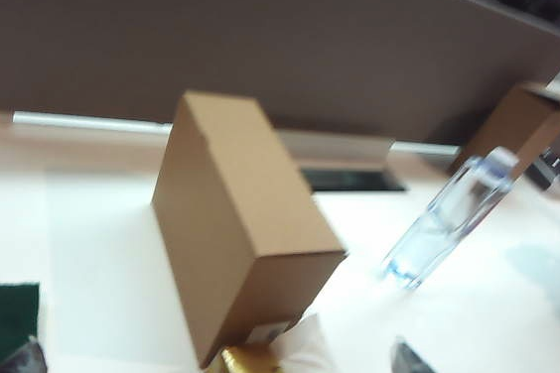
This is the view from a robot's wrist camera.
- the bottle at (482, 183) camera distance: 547 millimetres
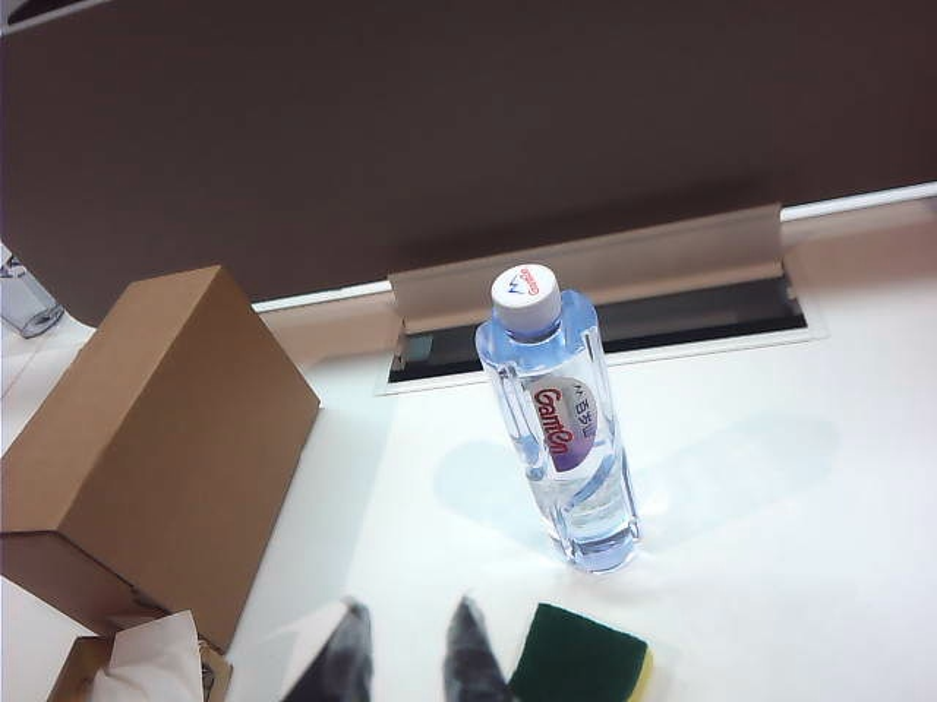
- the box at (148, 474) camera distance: 429 millimetres
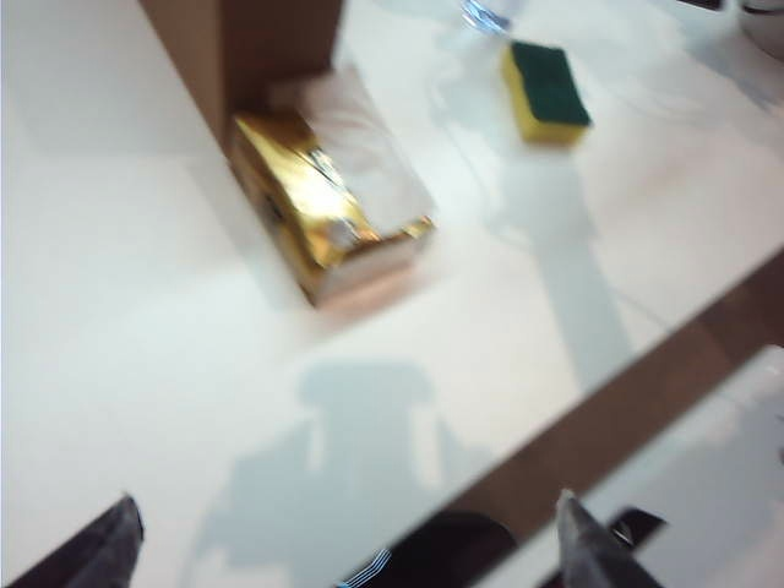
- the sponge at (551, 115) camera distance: 557 millimetres
